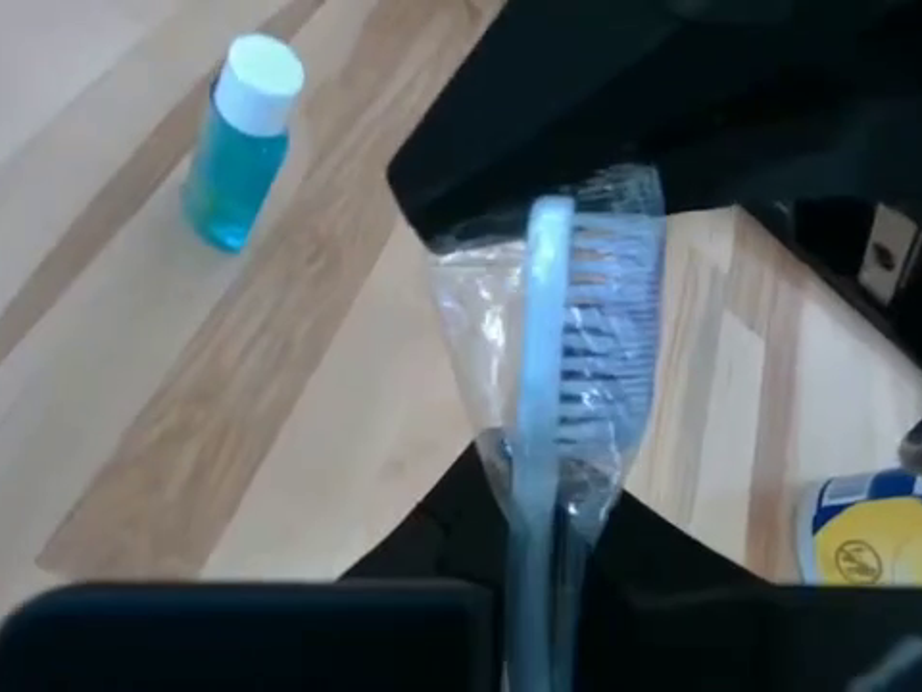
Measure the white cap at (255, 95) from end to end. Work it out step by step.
Actual size ≈ 2.9 cm
Edges: (241, 132), (276, 40)
Size in pixels = √((276 − 241)² + (132 − 40)²) = 98 px
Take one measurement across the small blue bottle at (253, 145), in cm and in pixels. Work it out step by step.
Actual size ≈ 2.7 cm
Edges: (202, 130), (285, 155)
Size in pixels = √((285 − 202)² + (155 − 130)²) = 87 px
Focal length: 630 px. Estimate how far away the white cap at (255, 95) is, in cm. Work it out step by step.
Depth = focal length × actual size / size in pixels = 630 × 2.9 / 98 = 18.6 cm
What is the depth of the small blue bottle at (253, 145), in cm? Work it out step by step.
Depth = focal length × actual size / size in pixels = 630 × 2.7 / 87 = 19.6 cm
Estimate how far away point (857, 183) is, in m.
0.08
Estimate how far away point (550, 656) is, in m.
0.08
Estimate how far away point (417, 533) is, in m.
0.07
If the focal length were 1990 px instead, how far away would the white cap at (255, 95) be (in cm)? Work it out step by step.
Depth = focal length × actual size / size in pixels = 1990 × 2.9 / 98 = 58.9 cm
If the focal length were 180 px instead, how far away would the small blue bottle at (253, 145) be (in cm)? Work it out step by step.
Depth = focal length × actual size / size in pixels = 180 × 2.7 / 87 = 5.6 cm
